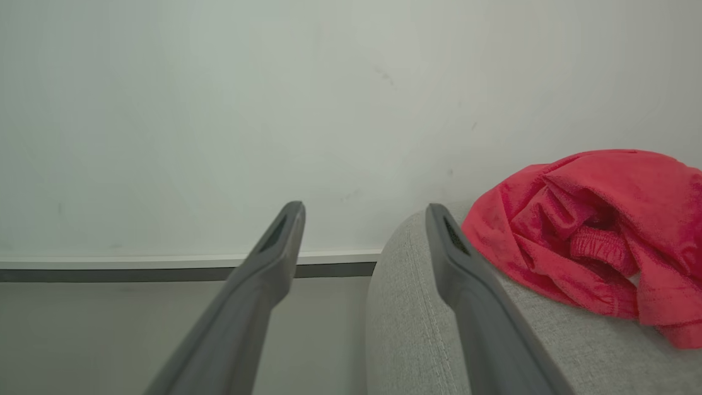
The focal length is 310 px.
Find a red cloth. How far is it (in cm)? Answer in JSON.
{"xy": [607, 216], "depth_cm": 19.6}
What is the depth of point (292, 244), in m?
0.091
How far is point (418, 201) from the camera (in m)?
0.602
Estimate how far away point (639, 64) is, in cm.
48.5
